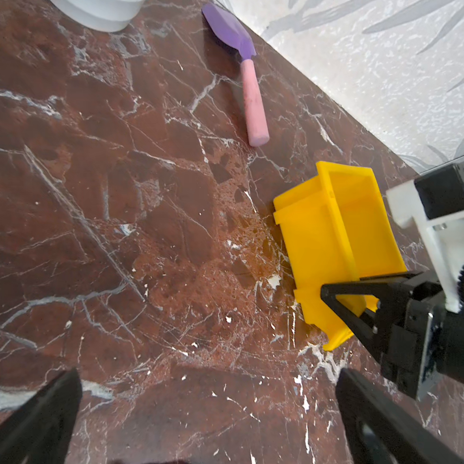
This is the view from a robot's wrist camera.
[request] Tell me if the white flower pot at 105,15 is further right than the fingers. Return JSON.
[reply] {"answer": false}
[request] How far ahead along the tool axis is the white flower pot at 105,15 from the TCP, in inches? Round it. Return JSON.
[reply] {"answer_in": 9}
